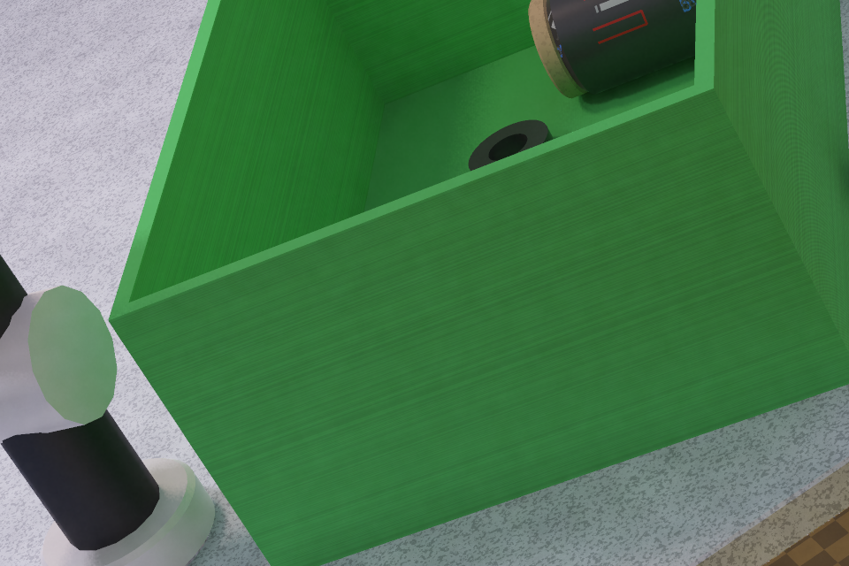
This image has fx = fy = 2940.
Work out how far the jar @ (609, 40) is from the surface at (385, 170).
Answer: ~0.2 metres
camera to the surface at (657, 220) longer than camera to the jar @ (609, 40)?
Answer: No
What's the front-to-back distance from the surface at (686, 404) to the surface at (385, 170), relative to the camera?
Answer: ~0.5 metres
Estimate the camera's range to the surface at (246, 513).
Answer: ~1.9 metres
